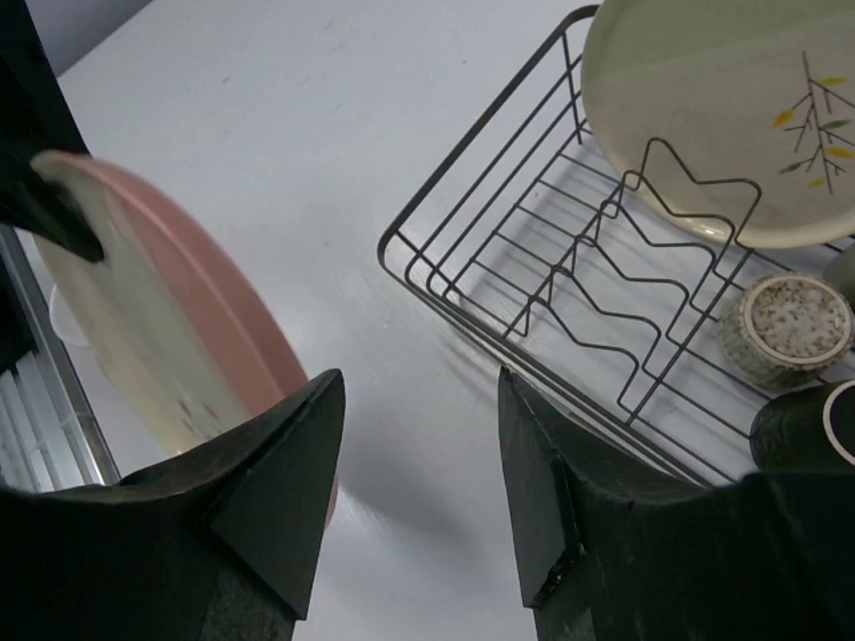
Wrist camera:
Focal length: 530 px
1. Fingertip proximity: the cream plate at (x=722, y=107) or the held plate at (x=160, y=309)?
the held plate
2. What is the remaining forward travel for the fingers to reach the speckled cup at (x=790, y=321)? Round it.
5 inches
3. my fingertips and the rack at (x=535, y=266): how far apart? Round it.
12 inches
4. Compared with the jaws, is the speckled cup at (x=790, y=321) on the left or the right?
right
